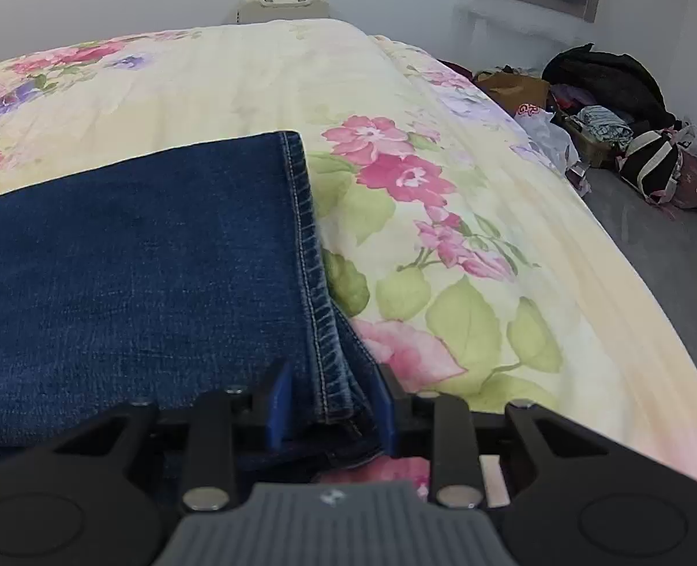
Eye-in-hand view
Of the spot at pixel column 688, row 188 and the spot at pixel column 279, row 89, nearest the camera position is the spot at pixel column 279, row 89.
The spot at pixel column 29, row 369 and the spot at pixel column 609, row 202 differ in depth, and the closer of them is the spot at pixel column 29, row 369.
Of the spot at pixel column 182, row 333 and the spot at pixel column 278, row 128, the more remote from the camera is the spot at pixel column 278, row 128.
